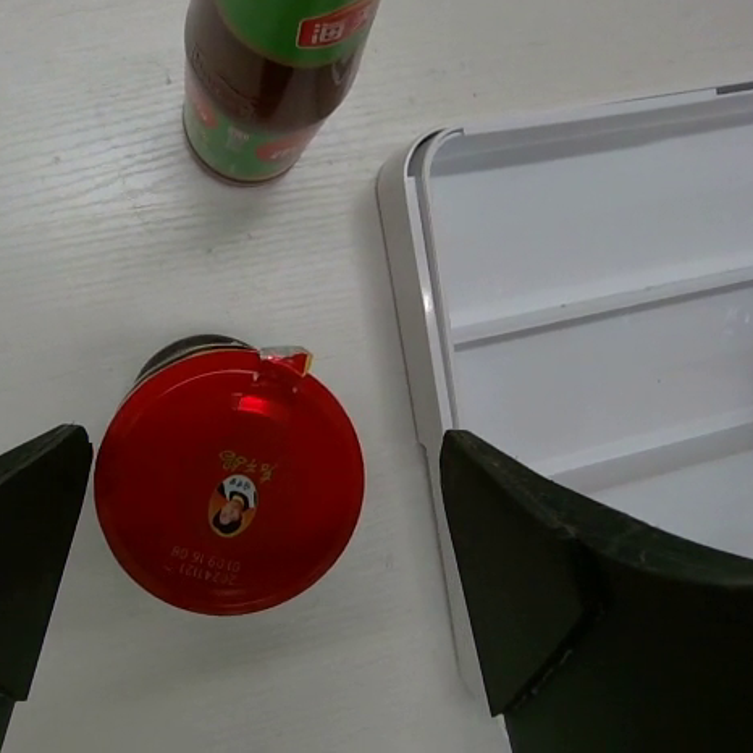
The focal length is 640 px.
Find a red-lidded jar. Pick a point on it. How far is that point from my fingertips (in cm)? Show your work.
Where the fingertips would meet: pixel (260, 443), depth: about 14.9 cm
Red-lidded jar: pixel (228, 469), depth: about 15.0 cm
Forward = object depth - fingertip depth = 15.0 - 14.9 = 0.1 cm
Right of the fingertips: about -0.8 cm
Down from the fingertips: about 0.6 cm
Straight-line distance = sqrt(forward^2 + right^2 + down^2) = sqrt(0.1^2 + (-0.8)^2 + 0.6^2) = 1.0 cm
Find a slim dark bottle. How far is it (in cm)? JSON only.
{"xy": [272, 42], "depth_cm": 14.7}
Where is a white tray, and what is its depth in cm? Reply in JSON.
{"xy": [595, 264], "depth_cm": 30.0}
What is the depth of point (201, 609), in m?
0.155
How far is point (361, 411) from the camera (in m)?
0.296
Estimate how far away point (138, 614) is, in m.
0.287
